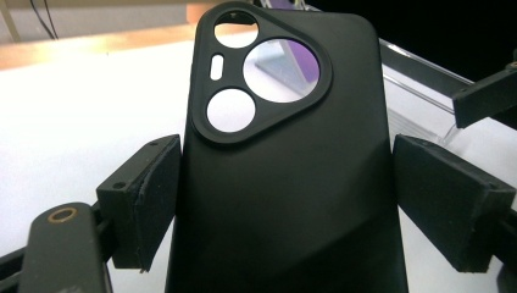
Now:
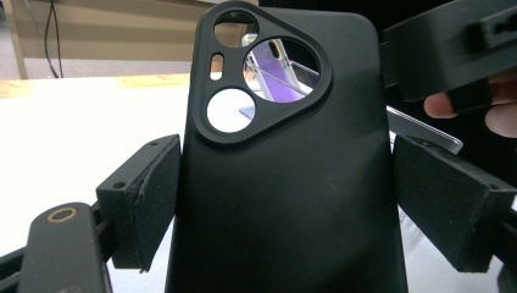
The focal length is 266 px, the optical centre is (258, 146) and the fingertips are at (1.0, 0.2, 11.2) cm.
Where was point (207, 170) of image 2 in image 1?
[278, 165]
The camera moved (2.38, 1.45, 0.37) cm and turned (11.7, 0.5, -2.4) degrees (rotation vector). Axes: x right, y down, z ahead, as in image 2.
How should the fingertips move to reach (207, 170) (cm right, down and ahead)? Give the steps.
Same point in image 1: (278, 165)
Lens distortion: small
Without the rotation = (278, 165) rotated by (-11.7, -0.5, 2.4) degrees = (274, 222)
Shift in x = 274 - 207 = 67 px
Pixels from centre = 274 - 258 = 16 px
Depth = (focal length × move right - pixels from centre × move ahead) / shift = (266 × 2.38 - 16 × 0.37) / 67 = (633.08 - 5.92) / 67 = 627.16 / 67 = 9.4 cm
Right of the camera = (x - centre x) × depth / focal length = (207 - 258) × 9.4 / 266 = -1.8 cm
Down from the camera = (y - centre y) × depth / focal length = (170 - 146) × 9.4 / 266 = 0.8 cm
From the fingertips = (right, down, depth) - fingertips = (-1.8, 0.8, 9.4) - (1.0, 0.2, 11.2) = (-2.8, 0.6, -1.8) cm
If I closed now, would that point be between the fingertips? maybe
